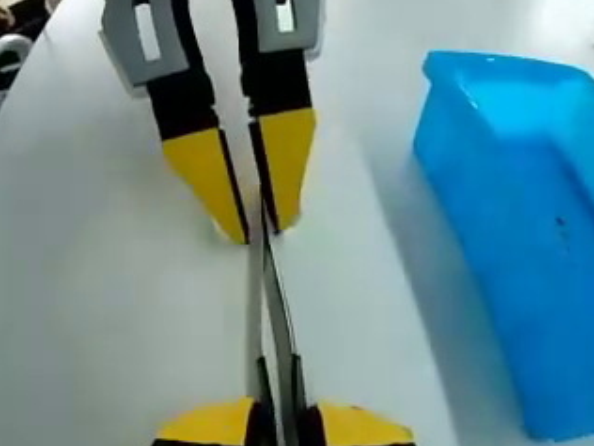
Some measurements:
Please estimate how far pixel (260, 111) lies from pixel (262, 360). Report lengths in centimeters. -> Roughly 8.5 centimeters.
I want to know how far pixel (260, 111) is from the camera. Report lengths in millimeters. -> Roughly 134 millimeters.
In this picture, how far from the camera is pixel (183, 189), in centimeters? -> Roughly 17.1 centimeters.
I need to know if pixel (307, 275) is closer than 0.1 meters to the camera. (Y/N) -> N.
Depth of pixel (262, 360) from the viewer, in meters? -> Roughly 0.130 meters.
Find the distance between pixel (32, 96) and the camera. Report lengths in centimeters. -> Roughly 20.8 centimeters.
